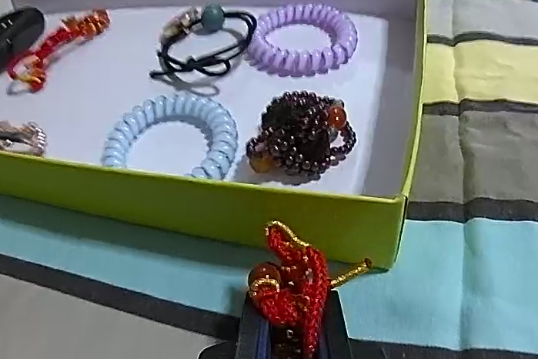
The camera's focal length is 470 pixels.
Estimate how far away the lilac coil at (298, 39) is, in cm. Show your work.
Physical size ≈ 4.7 cm
Opposite edges: (252, 39), (357, 39)
Size in the image = 357 - 252 = 105 px
Depth = focal length * physical size / size in the image = 470 * 4.7 / 105 = 21.0 cm
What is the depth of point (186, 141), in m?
0.182
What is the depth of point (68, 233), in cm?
16.1
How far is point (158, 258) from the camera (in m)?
0.151
